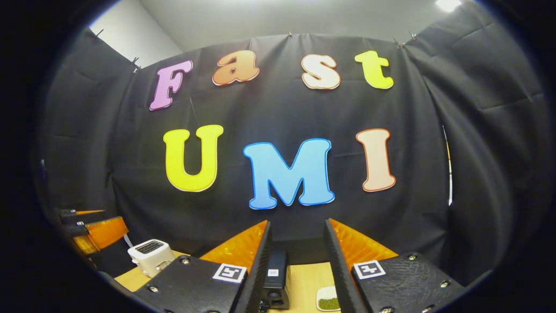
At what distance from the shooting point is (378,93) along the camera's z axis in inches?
25.30

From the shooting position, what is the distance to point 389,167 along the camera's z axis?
0.61 metres

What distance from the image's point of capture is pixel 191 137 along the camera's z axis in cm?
65.7

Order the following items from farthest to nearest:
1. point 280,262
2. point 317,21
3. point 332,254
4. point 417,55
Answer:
point 317,21
point 417,55
point 280,262
point 332,254

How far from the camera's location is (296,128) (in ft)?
2.13

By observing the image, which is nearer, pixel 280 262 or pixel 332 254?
pixel 332 254

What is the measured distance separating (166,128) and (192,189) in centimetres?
34.6

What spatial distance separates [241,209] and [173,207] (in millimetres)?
335

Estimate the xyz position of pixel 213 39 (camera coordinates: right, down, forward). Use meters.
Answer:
(-0.846, -1.612, 1.546)

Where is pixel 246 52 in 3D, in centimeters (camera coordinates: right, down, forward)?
(-17.0, -57.0, 68.7)

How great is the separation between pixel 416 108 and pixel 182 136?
3.545ft

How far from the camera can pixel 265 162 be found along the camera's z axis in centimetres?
64.0

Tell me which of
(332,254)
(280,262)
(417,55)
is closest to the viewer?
(332,254)

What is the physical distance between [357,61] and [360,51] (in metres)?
0.11

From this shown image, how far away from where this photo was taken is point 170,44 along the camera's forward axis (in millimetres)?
1366

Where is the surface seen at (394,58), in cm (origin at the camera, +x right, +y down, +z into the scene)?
(64.0, -62.2, 64.4)

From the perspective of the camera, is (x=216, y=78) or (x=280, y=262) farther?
(x=216, y=78)

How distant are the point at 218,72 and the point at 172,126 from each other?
357mm

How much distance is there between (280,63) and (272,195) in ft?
2.15

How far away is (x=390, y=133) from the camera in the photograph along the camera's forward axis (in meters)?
0.62

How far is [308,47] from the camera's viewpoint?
0.69 m

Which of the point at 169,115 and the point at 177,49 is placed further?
the point at 177,49

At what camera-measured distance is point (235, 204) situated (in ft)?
2.07
